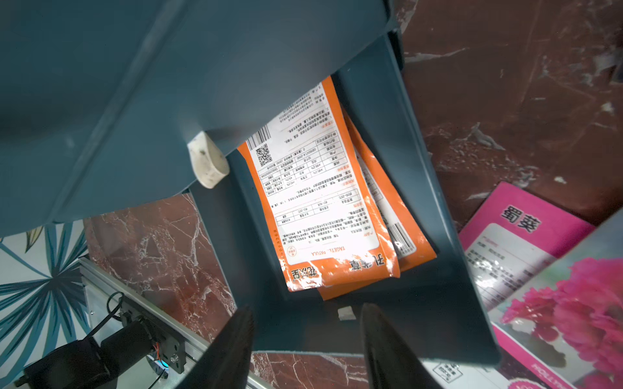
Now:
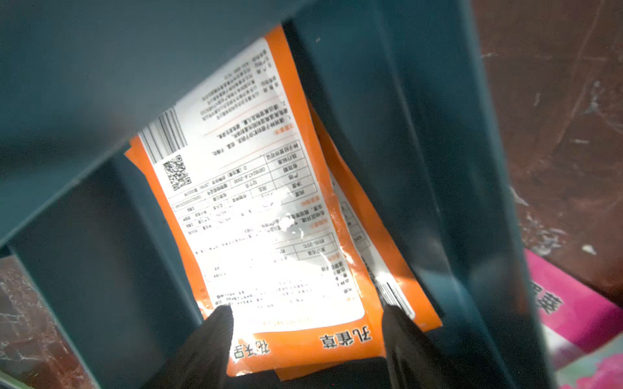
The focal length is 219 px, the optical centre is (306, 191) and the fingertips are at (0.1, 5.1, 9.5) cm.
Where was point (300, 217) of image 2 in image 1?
[336, 179]
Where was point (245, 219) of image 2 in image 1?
[303, 182]
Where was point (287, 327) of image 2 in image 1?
[328, 255]
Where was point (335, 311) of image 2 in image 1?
[359, 242]
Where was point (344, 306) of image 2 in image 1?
[365, 239]
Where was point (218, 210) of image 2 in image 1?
[287, 176]
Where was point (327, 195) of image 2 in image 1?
[353, 164]
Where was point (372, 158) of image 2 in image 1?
[383, 139]
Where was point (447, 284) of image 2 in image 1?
[439, 226]
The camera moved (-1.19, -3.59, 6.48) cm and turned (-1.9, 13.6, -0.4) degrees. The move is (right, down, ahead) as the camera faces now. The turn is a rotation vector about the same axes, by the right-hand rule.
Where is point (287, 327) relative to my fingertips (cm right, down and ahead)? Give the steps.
In image 1: (328, 255)
Lens distortion: small
Corrected for the turn = (328, 255) rotated by (1.9, -13.6, 0.4) degrees = (275, 247)
Disparity in y = 247 - 327 = -80 px
Pixels from centre = 247 - 191 = 56 px
Depth = (focal length * move down - pixels from centre * move ahead) / disparity = (219 * (-3.59) - 56 * 6.48) / (-80) = (-786.21 - 362.88) / (-80) = -1149.09 / (-80) = 14.4 cm
Right of the camera ~ -1.2 cm
Down from the camera ~ 8.3 cm
From the fingertips = (right, down, depth) - fingertips = (-1.2, 8.3, 14.4) - (0.1, 5.1, 9.5) = (-1.3, 3.2, 4.9) cm
Between the fingers? no
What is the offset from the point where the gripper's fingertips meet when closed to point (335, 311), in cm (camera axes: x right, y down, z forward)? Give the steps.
In image 1: (359, 242)
Lens distortion: small
Corrected for the turn = (359, 242) rotated by (1.9, -13.6, 0.4) degrees = (306, 233)
Disparity in y = 233 - 311 = -78 px
Pixels from centre = 233 - 191 = 42 px
Depth = (focal length * move down - pixels from centre * move ahead) / disparity = (219 * (-3.59) - 42 * 6.48) / (-78) = (-786.21 - 272.16) / (-78) = -1058.37 / (-78) = 13.6 cm
Right of the camera ~ 1.8 cm
Down from the camera ~ 6.9 cm
From the fingertips = (right, down, depth) - fingertips = (1.8, 6.9, 13.6) - (0.1, 5.1, 9.5) = (1.7, 1.8, 4.1) cm
Between the fingers? no
